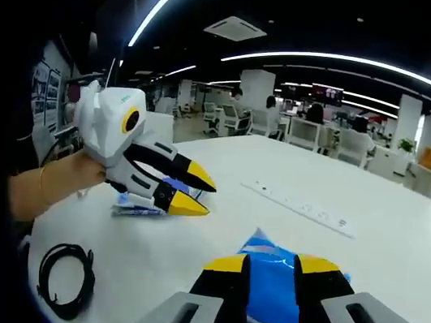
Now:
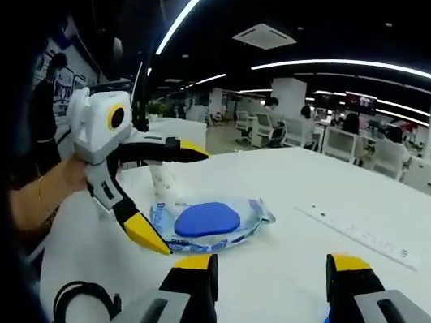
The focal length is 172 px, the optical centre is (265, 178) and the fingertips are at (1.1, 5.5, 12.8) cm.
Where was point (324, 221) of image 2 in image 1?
[263, 193]
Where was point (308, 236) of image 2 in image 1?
[246, 205]
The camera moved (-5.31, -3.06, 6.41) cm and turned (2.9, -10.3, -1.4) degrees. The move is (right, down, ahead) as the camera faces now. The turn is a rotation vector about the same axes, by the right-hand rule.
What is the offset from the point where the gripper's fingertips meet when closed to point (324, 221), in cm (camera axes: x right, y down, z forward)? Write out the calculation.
In image 1: (263, 193)
Lens distortion: too large to triangulate
Depth ≈ 33.5 cm
Right of the camera ≈ 12.2 cm
Down from the camera ≈ 9.0 cm
Offset = (right, down, depth) - fingertips = (12.2, 9.0, 33.5) - (1.1, 5.5, 12.8) = (11.1, 3.5, 20.7) cm
Is that point where the fingertips would close? no
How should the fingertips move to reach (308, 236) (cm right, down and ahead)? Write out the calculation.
In image 1: (246, 205)
Lens distortion: too large to triangulate
Depth ≈ 28.5 cm
Right of the camera ≈ 7.5 cm
Down from the camera ≈ 10.3 cm
Offset = (right, down, depth) - fingertips = (7.5, 10.3, 28.5) - (1.1, 5.5, 12.8) = (6.4, 4.8, 15.7) cm
Is that point where the fingertips would close? no
